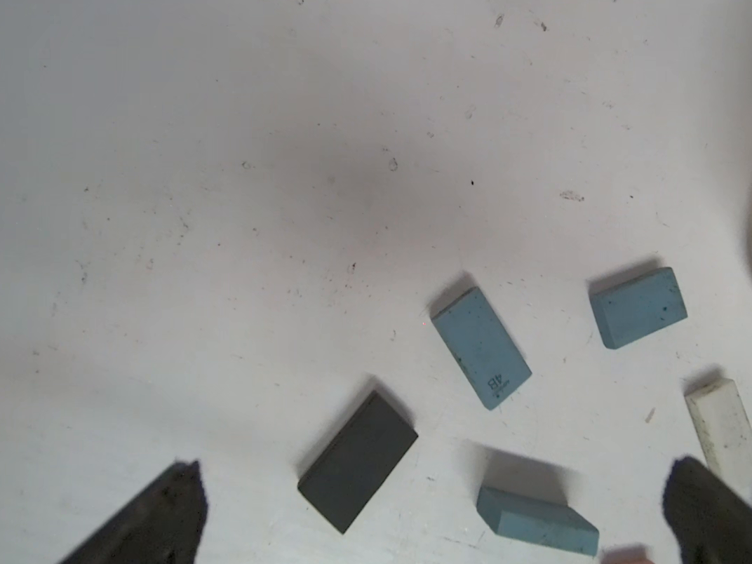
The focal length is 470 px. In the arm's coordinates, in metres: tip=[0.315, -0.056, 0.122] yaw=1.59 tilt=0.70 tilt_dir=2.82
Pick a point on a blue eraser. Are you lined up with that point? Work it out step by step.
Blue eraser: at (475, 337)
Where the gripper would land if lowered straight down: (359, 389)
Offset right in the image ≈ 0.049 m
Offset up in the image ≈ 0.019 m
Image right, in the arm's axes = (cos(yaw), sin(yaw)) = (cos(1.59), sin(1.59)) = (-0.019, 1.000)
Image up, in the arm's axes = (-sin(yaw), cos(yaw)) = (-1.000, -0.019)
Move = offset right × image right + offset up × image up = 0.049 × (-0.019, 1.000) + 0.019 × (-1.000, -0.019) = (-0.020, 0.049) m
Target = tip + move = (0.315, -0.056) + (-0.020, 0.049) = (0.295, -0.007) m
Length of the move = √((-0.020)² + 0.049²) = 0.053 m
Lined up (within 0.02 m)? 0.053 ≥ 0.02, so no
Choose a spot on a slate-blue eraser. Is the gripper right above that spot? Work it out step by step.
Slate-blue eraser: at (522, 518)
Where the gripper would land if lowered straight down: (359, 389)
Offset right in the image ≈ 0.063 m
Offset up in the image ≈ -0.046 m
Image right, in the arm's axes = (cos(yaw), sin(yaw)) = (cos(1.59), sin(1.59)) = (-0.019, 1.000)
Image up, in the arm's axes = (-sin(yaw), cos(yaw)) = (-1.000, -0.019)
Move = offset right × image right + offset up × image up = 0.063 × (-0.019, 1.000) + (-0.046) × (-1.000, -0.019) = (0.045, 0.064) m
Target = tip + move = (0.315, -0.056) + (0.045, 0.064) = (0.360, 0.008) m
Length of the move = √(0.045² + 0.064²) = 0.078 m
Lined up (within 0.02 m)? 0.078 ≥ 0.02, so no
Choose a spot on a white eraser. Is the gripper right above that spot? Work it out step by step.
White eraser: at (723, 431)
Where the gripper would land if lowered straight down: (359, 389)
Offset right in the image ≈ 0.174 m
Offset up in the image ≈ -0.024 m
Image right, in the arm's axes = (cos(yaw), sin(yaw)) = (cos(1.59), sin(1.59)) = (-0.019, 1.000)
Image up, in the arm's axes = (-sin(yaw), cos(yaw)) = (-1.000, -0.019)
Move = offset right × image right + offset up × image up = 0.174 × (-0.019, 1.000) + (-0.024) × (-1.000, -0.019) = (0.021, 0.174) m
Target = tip + move = (0.315, -0.056) + (0.021, 0.174) = (0.336, 0.118) m
Length of the move = √(0.021² + 0.174²) = 0.175 m
Lined up (within 0.02 m)? 0.175 ≥ 0.02, so no
